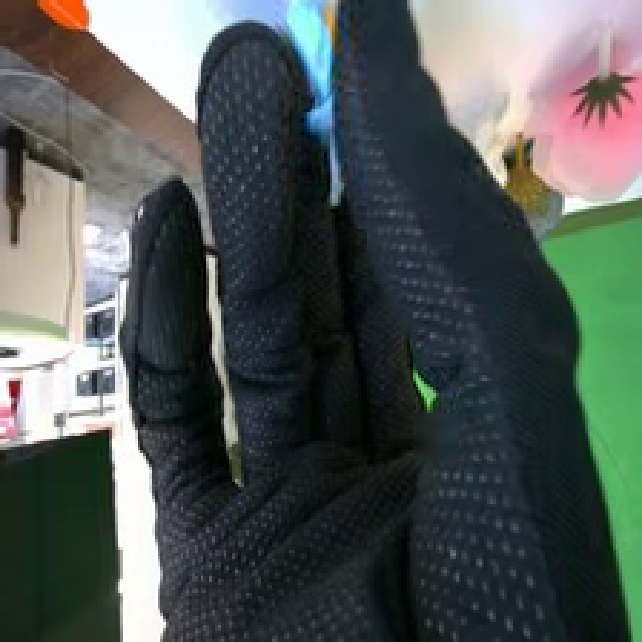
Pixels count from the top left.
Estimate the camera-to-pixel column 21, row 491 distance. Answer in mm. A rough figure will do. Around 466 mm
